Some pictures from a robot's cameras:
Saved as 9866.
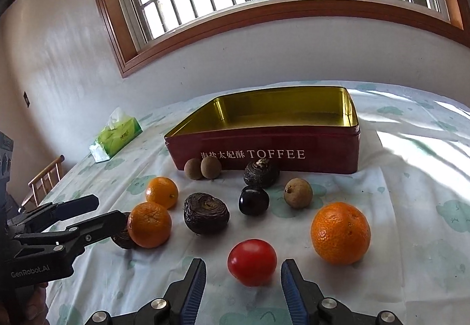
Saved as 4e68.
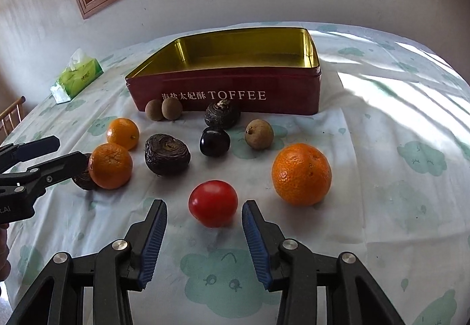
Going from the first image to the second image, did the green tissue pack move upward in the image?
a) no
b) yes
b
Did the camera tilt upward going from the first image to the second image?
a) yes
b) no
b
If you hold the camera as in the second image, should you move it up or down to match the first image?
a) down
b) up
b
